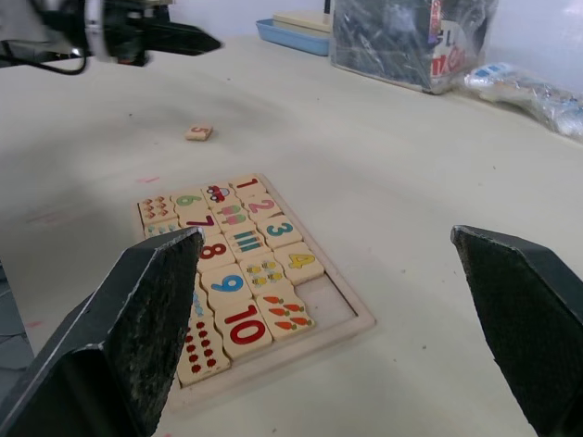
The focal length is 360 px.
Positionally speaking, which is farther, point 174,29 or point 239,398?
point 174,29

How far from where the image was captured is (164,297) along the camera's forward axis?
0.076 meters

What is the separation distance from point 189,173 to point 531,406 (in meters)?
0.345

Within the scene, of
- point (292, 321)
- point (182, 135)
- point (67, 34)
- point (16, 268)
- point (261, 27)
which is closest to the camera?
point (292, 321)

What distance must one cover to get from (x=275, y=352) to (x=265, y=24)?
815 millimetres

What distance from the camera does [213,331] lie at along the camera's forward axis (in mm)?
218

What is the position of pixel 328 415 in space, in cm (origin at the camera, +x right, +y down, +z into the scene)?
(1.9, 10.1, 18.4)

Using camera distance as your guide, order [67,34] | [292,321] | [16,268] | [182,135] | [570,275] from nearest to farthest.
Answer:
[570,275] → [292,321] → [16,268] → [67,34] → [182,135]

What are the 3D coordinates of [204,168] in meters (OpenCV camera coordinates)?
(-0.091, -0.053, 0.378)

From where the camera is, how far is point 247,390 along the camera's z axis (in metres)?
0.193

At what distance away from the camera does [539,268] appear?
0.223 ft

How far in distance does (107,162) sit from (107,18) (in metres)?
0.140

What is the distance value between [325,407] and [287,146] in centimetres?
29.4

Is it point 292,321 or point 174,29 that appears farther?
point 174,29

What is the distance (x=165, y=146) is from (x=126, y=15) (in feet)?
0.444

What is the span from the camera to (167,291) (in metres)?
0.077

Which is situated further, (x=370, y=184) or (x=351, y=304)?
(x=370, y=184)

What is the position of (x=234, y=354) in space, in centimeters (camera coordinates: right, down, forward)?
(-3.2, 7.7, 20.6)

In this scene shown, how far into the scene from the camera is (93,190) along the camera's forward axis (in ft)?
1.125

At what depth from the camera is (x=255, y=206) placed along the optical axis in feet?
1.052

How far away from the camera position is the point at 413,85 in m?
0.583

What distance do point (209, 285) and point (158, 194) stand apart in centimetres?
13.3

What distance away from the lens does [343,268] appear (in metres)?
0.266
